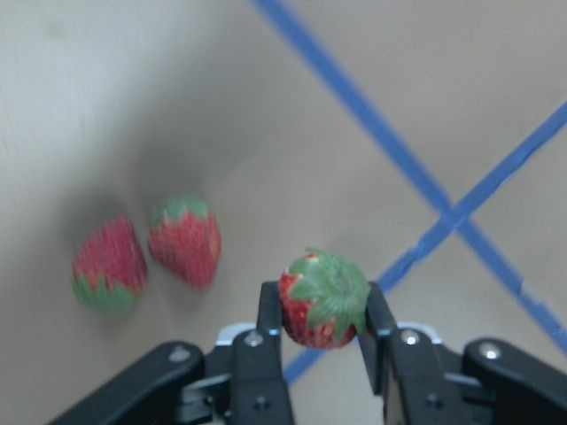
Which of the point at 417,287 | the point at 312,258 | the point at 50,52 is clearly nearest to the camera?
the point at 312,258

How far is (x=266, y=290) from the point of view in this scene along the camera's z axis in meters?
0.150

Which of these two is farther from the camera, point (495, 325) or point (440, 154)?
point (495, 325)

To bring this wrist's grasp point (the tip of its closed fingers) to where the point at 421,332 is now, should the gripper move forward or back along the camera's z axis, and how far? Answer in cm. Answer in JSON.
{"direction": "back", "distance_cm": 4.3}

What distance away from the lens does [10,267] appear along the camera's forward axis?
7.67 inches

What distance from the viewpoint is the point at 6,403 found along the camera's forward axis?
20.8 centimetres

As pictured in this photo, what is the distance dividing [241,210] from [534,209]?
14.6 cm

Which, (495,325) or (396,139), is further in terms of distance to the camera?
(495,325)

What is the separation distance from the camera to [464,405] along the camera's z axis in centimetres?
8.1

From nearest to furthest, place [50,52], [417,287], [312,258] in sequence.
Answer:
[312,258] → [50,52] → [417,287]

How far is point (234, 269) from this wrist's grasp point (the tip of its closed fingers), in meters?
0.059

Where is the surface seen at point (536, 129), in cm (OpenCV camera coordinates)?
(11.8, -3.9, 19.9)

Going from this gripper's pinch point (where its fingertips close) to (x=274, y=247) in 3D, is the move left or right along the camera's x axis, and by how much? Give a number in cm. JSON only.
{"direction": "left", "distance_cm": 1.9}

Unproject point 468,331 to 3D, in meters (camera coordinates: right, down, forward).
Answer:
(0.094, 0.064, 0.219)

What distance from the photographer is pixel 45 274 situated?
7.75 inches

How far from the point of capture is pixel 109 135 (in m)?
0.185

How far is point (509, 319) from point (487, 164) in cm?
8.5

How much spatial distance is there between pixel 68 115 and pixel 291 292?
131 millimetres

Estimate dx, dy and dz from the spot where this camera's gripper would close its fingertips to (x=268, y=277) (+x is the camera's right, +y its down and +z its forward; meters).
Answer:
(-0.022, -0.006, 0.046)

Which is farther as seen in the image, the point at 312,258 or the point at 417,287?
the point at 417,287

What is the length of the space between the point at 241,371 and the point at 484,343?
0.210 ft

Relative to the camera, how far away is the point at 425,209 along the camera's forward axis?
0.667ft

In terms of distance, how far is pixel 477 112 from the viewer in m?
0.195

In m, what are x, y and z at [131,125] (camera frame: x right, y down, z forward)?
(-0.071, -0.038, 0.185)

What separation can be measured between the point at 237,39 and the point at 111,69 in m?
0.056

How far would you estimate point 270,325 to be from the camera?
0.124 m
